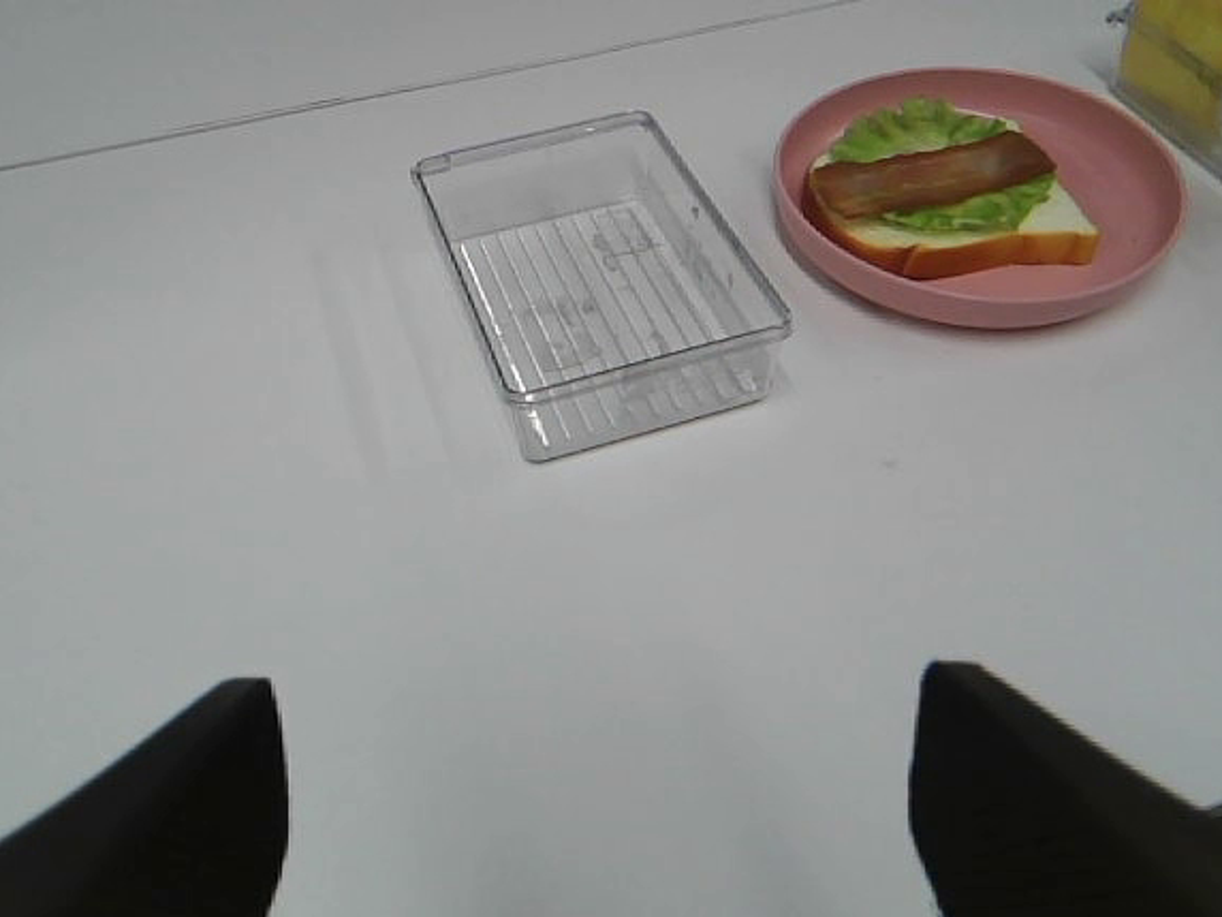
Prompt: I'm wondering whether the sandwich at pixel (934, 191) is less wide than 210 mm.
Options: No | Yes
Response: Yes

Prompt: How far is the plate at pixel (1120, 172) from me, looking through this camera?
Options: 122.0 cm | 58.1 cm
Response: 58.1 cm

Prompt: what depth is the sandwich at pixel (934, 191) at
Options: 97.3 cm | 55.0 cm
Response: 55.0 cm

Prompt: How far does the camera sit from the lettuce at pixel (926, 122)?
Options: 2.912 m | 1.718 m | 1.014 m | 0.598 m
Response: 0.598 m

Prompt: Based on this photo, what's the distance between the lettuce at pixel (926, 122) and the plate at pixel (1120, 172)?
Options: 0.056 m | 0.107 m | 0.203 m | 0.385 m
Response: 0.107 m

